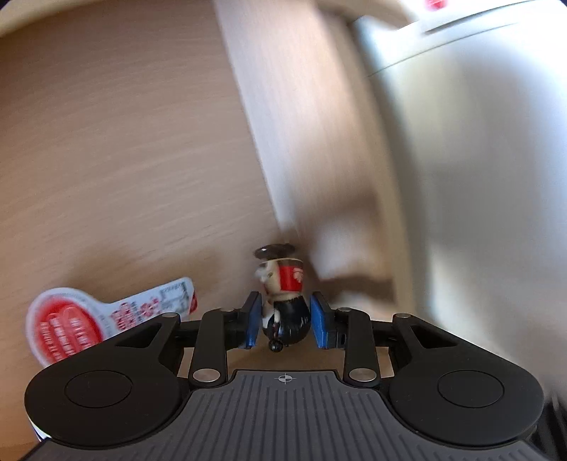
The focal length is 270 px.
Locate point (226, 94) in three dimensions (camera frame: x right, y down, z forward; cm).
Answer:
(-4.5, -12.1, 20.1)

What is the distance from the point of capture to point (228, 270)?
0.709ft

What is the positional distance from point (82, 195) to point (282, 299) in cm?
15.3

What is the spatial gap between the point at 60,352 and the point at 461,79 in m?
0.275

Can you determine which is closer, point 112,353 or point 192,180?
point 112,353

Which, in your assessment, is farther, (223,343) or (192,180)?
(192,180)

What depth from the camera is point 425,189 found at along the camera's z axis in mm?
142

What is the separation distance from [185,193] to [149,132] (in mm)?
55

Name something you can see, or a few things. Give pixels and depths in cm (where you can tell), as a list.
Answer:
- small figurine [289, 280]
- wooden drawer floor [124, 177]: 16.8 cm

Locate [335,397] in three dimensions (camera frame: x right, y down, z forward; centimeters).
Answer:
(1.3, 3.6, 5.5)

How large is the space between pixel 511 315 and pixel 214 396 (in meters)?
0.163

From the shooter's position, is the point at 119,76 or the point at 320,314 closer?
the point at 320,314

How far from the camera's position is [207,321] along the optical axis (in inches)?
3.68

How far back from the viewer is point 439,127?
117mm

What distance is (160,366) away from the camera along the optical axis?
0.208 ft

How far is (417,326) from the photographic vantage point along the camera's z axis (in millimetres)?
86

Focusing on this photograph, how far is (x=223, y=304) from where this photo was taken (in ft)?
0.701

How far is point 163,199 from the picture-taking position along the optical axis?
0.609 ft
